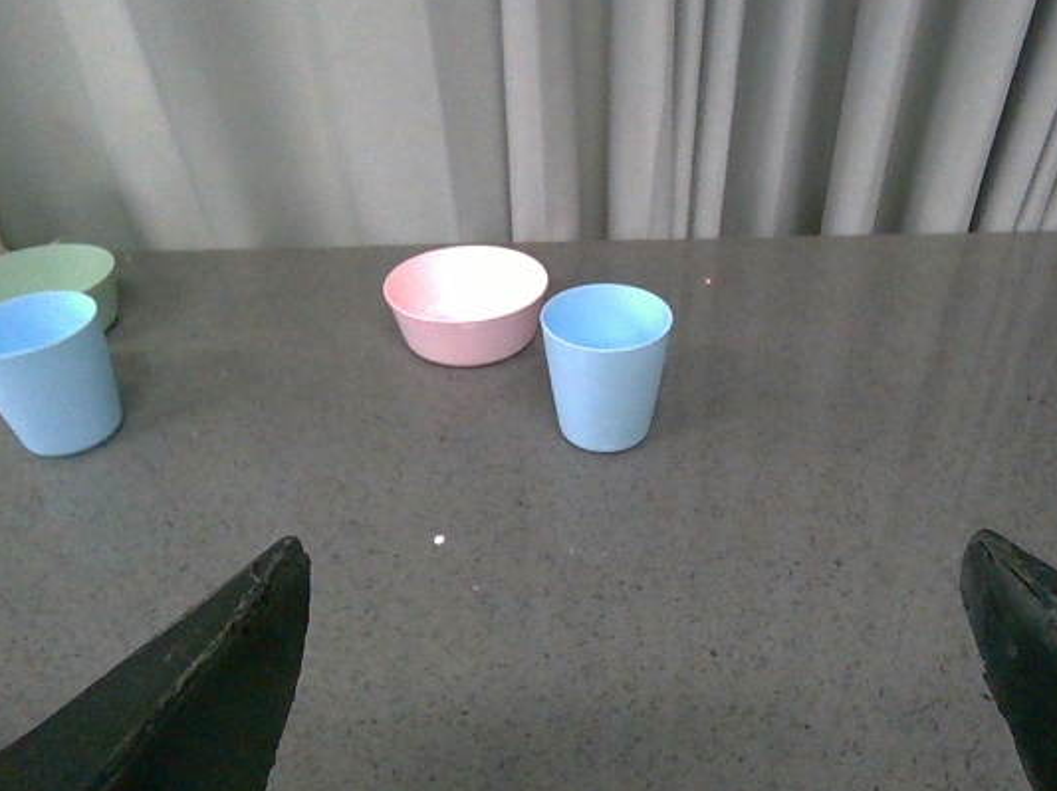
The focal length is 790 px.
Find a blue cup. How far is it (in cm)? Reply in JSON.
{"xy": [603, 330], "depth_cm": 50.1}
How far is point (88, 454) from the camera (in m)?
0.484
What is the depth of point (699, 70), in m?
0.657
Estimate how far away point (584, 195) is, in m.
0.747
